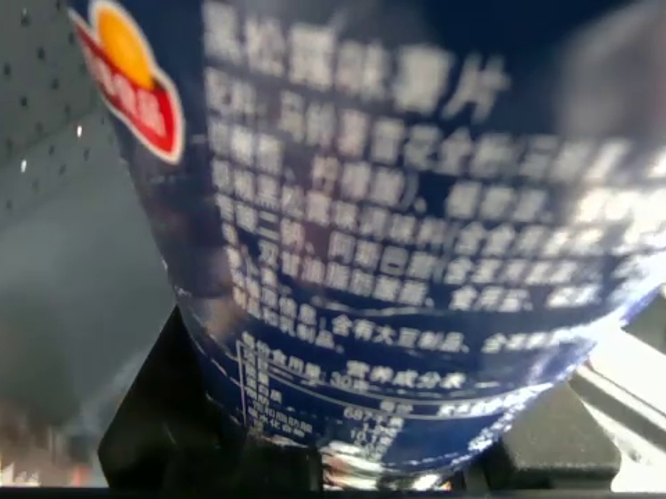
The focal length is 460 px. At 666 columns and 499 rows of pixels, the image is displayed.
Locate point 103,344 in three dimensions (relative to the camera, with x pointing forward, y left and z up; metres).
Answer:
(0.309, 0.161, -0.067)

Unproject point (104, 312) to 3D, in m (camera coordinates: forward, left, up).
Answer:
(0.321, 0.166, -0.046)

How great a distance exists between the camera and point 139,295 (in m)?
0.332

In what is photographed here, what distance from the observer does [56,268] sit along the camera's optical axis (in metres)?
0.331

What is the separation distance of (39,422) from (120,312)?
86mm

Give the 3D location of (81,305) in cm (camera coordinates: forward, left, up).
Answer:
(32.0, 18.4, -4.1)

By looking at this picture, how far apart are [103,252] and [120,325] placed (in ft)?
0.208

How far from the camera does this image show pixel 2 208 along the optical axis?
328 millimetres

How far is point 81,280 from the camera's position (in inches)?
12.96

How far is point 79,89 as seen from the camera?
32.5 cm

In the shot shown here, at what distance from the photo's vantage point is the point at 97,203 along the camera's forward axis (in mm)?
364

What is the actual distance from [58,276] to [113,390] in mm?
100

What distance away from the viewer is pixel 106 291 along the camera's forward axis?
32.9 cm

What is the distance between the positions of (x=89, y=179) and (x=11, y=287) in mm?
109

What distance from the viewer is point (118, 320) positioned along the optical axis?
1.048ft

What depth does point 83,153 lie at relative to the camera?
1.196 ft

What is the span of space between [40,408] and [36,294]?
0.276 ft
